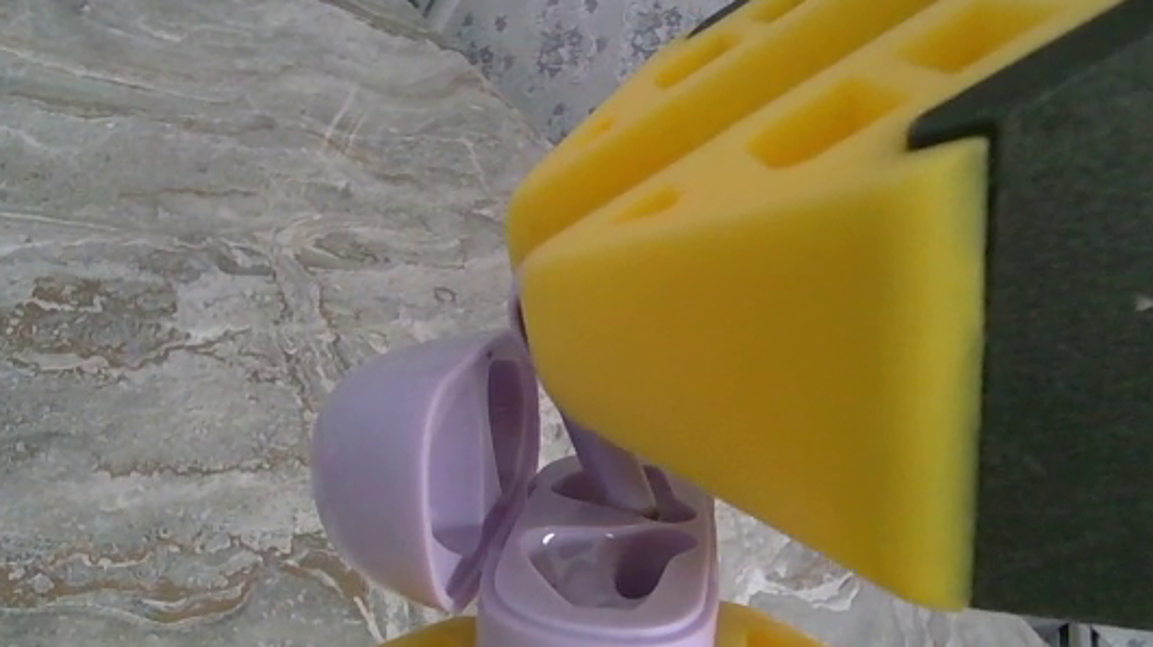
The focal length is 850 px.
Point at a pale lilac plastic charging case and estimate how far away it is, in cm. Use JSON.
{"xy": [617, 565], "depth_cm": 7.5}
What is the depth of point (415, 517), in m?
0.068
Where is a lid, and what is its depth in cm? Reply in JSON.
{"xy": [424, 439], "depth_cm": 6.8}
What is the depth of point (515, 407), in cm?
8.5
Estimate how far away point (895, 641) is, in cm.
46.8
